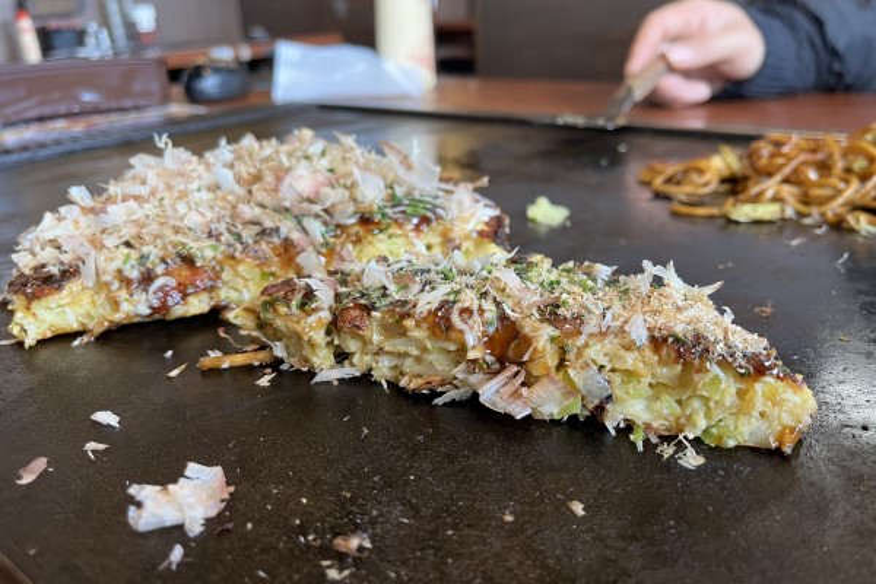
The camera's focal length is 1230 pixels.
Input: What's the real length of the scattered bonito flake on griddle located at x=180, y=501, longest dimension, in millimetres?
Output: 27 mm
Input: What distance is the scattered bonito flake on griddle located at x=180, y=501 from the camera at, in millimetres?
Output: 298 mm
